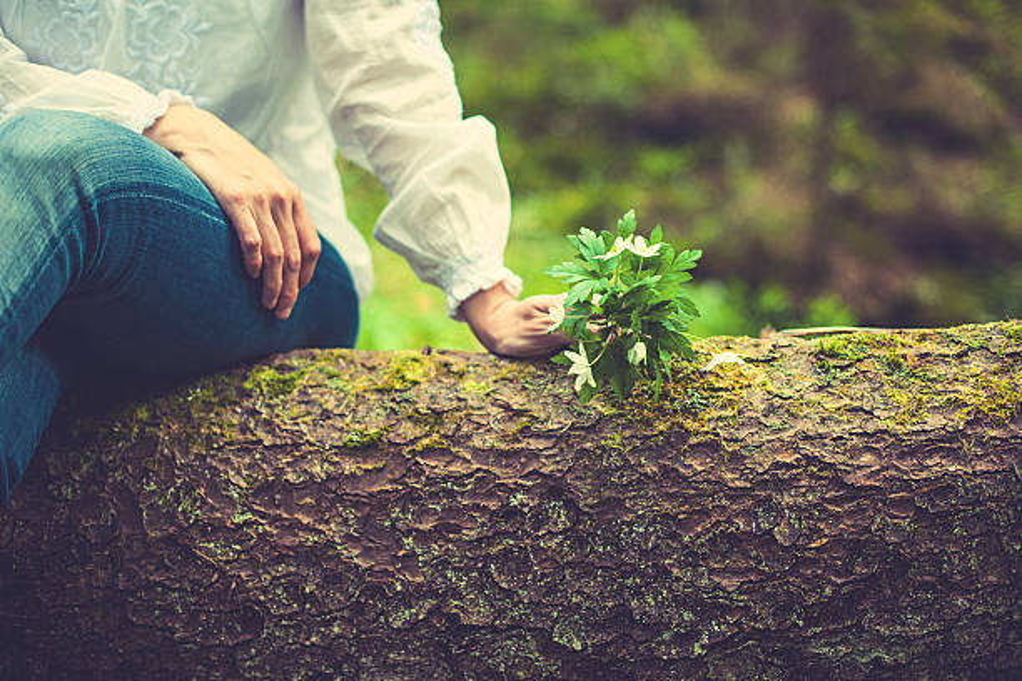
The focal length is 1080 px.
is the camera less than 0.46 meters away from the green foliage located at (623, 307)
no
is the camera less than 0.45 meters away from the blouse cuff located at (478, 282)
no
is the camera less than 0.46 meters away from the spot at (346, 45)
no
